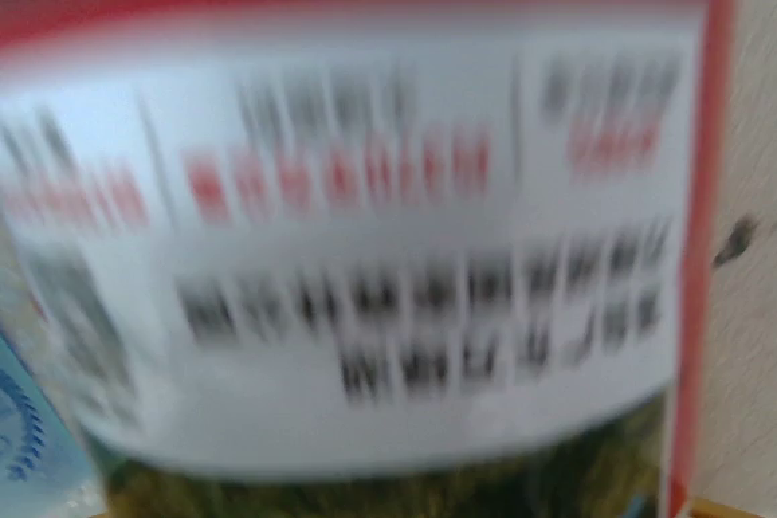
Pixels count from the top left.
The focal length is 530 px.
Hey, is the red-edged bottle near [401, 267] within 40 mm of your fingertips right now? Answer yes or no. No
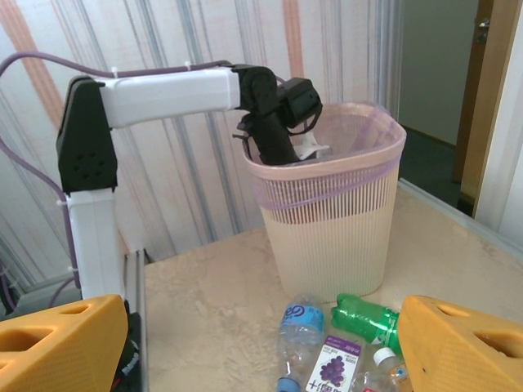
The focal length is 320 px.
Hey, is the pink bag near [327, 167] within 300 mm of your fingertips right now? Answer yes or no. No
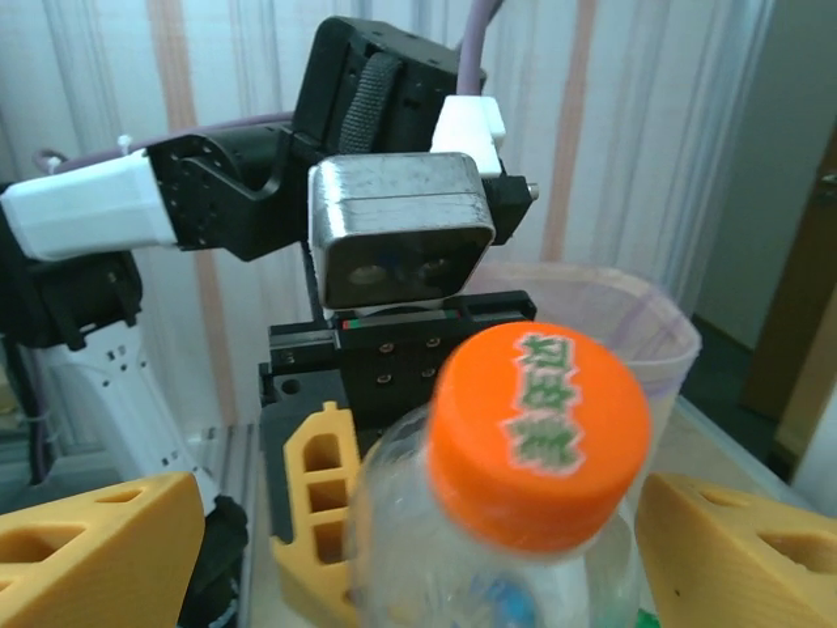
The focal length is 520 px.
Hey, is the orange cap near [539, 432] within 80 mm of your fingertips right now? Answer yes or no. Yes
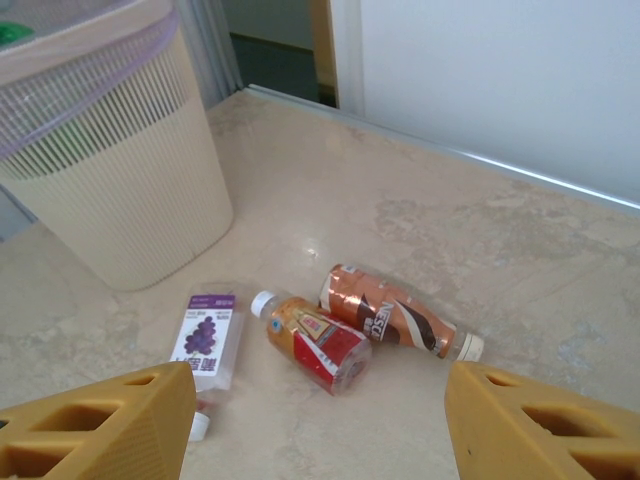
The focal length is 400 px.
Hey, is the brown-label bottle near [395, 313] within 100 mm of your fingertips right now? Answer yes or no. No
